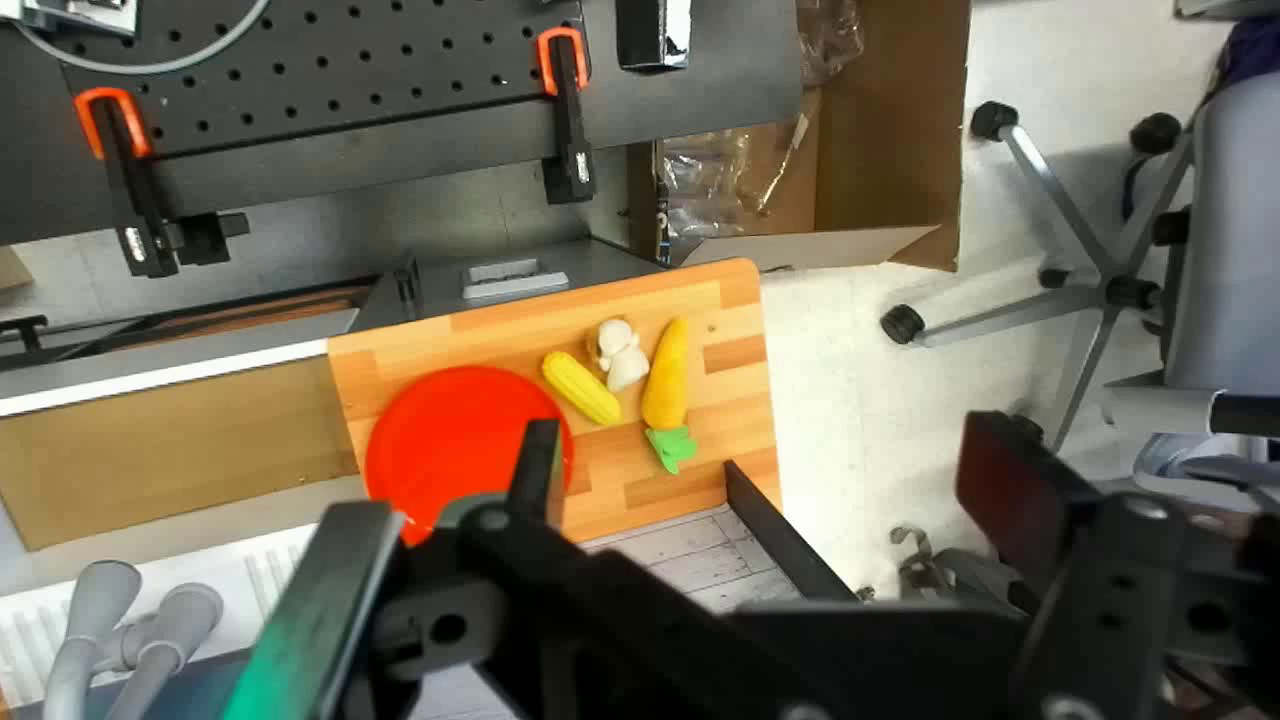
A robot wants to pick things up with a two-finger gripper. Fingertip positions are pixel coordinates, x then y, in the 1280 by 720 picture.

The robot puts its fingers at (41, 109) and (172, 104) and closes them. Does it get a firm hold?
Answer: No

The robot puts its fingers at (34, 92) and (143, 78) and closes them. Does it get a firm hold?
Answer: No

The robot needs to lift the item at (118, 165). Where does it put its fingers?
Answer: [[98, 194], [174, 186]]

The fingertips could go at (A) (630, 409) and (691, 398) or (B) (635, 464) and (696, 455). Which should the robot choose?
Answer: A

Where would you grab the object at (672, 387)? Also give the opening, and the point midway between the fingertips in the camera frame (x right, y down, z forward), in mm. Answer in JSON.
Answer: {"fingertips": [[631, 408], [690, 397]], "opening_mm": 58, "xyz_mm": [21, 40, 695]}

